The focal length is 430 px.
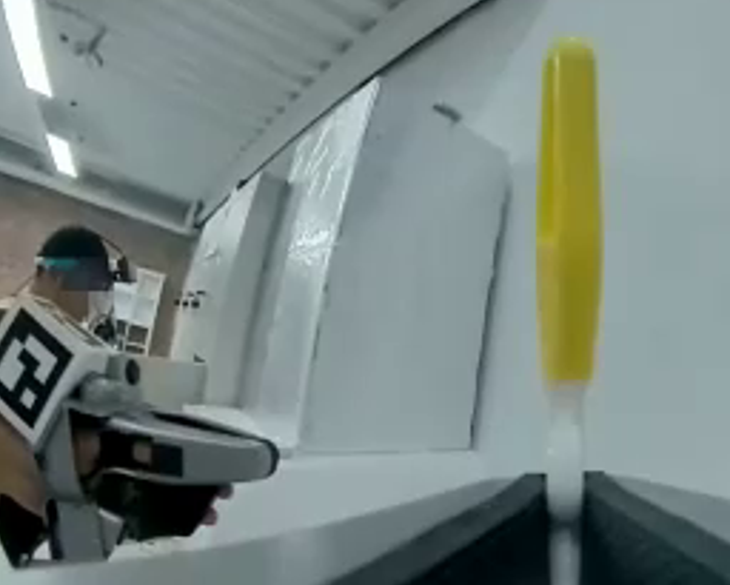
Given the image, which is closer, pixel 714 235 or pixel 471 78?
pixel 714 235

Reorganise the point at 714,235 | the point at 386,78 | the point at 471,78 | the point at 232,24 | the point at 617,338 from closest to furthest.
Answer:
the point at 714,235 → the point at 617,338 → the point at 471,78 → the point at 386,78 → the point at 232,24

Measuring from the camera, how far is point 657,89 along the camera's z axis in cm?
66.5

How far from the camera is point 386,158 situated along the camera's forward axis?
81.6cm

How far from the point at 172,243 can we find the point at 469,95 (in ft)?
16.249

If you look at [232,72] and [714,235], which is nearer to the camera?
[714,235]

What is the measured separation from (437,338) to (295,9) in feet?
6.404

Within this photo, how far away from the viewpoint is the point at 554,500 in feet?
0.301

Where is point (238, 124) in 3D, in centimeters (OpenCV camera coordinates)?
(-99.2, -120.4, 329.5)

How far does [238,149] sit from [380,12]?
6.965ft

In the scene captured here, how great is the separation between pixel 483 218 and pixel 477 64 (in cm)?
68.3

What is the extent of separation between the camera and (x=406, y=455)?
0.781 metres

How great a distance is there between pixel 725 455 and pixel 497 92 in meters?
1.088

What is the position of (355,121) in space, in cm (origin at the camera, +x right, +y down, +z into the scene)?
(-3.3, -32.9, 84.4)

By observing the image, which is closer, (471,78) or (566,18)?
(566,18)

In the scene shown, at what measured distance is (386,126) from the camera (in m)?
0.818

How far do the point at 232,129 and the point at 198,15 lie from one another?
120.3 centimetres

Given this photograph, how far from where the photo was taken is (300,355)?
2.520ft

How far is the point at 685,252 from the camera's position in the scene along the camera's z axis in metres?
0.560

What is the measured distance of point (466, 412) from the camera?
86.6cm

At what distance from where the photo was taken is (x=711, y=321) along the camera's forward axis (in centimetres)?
50.2

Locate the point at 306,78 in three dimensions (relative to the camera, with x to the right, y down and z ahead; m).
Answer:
(-0.414, -1.248, 2.568)

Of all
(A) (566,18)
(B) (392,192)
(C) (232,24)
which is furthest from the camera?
(C) (232,24)
